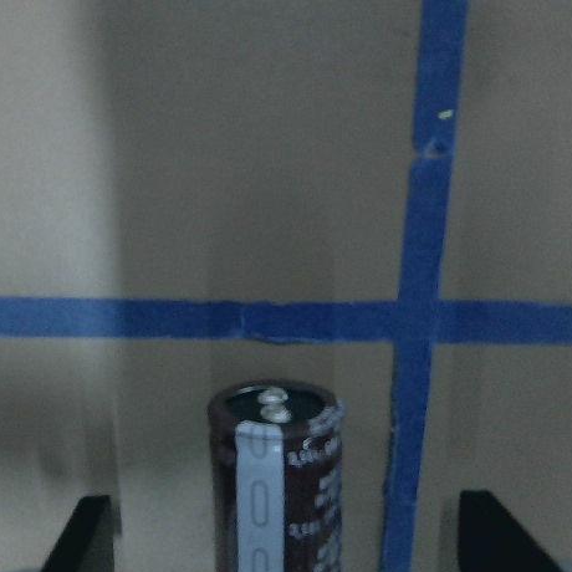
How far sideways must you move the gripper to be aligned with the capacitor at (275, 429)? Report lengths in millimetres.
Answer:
left by 3 mm
